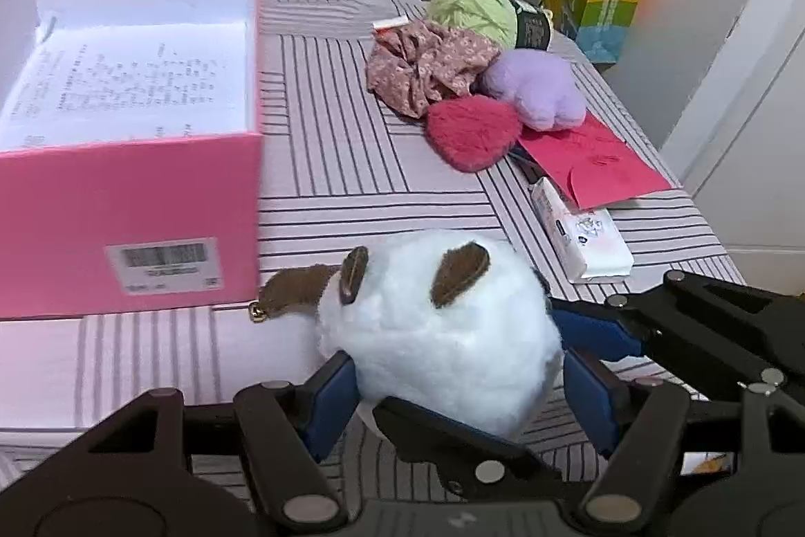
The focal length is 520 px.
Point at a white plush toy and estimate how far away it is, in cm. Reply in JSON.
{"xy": [446, 338], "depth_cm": 14.4}
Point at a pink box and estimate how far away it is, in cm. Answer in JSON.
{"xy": [72, 200], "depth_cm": 15.7}
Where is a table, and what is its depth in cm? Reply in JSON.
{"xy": [384, 200], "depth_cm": 32.9}
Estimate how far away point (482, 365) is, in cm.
14.4
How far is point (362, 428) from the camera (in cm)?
22.6
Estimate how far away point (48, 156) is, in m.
0.137
